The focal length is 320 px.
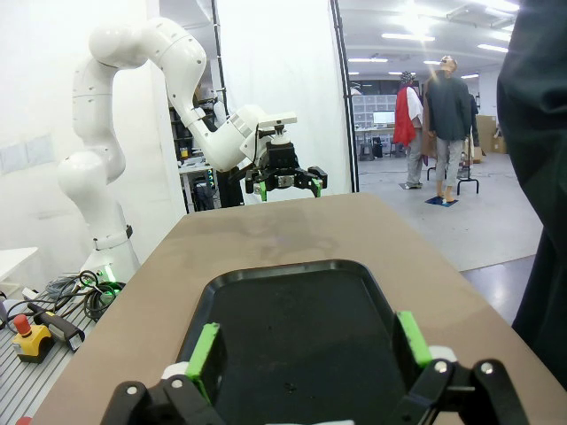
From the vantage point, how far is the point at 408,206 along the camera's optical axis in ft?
11.500

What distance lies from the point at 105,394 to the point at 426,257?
54.0 centimetres

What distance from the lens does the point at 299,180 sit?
57.8 cm

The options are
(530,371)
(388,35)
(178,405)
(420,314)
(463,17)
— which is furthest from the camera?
(388,35)

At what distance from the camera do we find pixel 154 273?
58.9 cm

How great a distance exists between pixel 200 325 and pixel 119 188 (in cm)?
156.5

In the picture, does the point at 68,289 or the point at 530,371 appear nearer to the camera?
the point at 530,371

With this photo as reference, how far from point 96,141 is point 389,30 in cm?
502.5

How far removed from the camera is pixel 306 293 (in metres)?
0.471

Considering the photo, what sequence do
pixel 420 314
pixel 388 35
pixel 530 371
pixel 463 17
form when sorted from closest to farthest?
pixel 530 371 < pixel 420 314 < pixel 463 17 < pixel 388 35

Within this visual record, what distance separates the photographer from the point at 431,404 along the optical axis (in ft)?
0.252

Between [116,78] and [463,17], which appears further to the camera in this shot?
[463,17]

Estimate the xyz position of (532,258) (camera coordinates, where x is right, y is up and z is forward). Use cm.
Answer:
(206.8, -30.0, 204.5)

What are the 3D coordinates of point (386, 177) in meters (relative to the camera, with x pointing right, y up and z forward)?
(1.682, 0.740, 4.961)

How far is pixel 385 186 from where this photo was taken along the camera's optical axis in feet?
14.604

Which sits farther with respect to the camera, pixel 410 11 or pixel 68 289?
pixel 410 11

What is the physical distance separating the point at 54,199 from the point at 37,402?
174.8 cm

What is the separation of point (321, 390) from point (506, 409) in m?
0.252

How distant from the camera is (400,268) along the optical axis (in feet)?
1.660

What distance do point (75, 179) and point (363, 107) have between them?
5.903m

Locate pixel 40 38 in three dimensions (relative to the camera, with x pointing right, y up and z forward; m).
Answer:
(-1.588, 1.203, 1.360)

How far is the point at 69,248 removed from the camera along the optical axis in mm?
1805

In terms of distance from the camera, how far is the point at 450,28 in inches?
151.49
